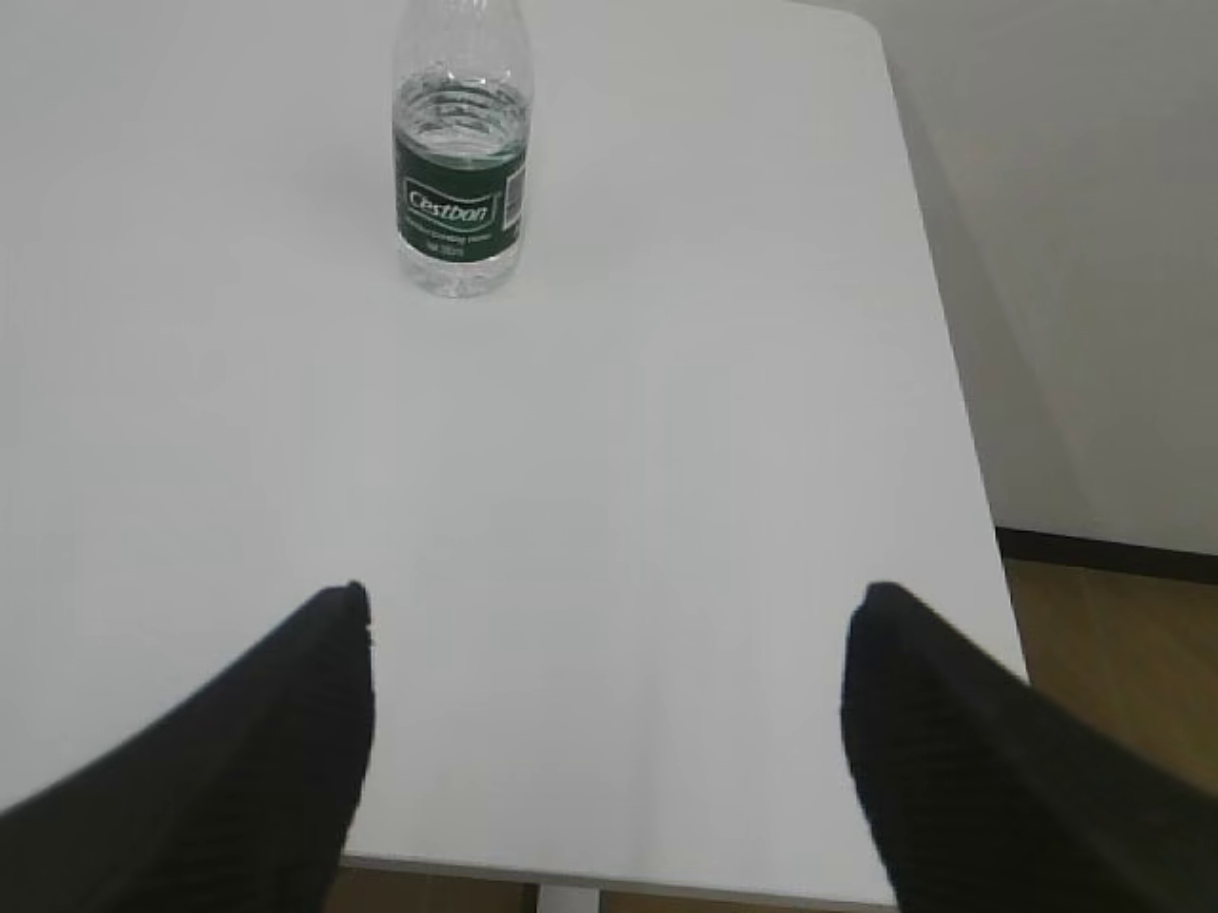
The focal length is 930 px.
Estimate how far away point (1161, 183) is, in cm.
76.0
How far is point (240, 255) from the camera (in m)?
0.46
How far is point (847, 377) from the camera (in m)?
0.48
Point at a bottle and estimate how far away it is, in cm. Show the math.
Location: (459, 156)
Opposite edges: (392, 149), (528, 149)
Size in pixels = 528 - 392 = 136 px
True size ≈ 5.9 cm
Distance = focal length × true size / size in pixels = 930 × 5.9 / 136 = 40.3 cm
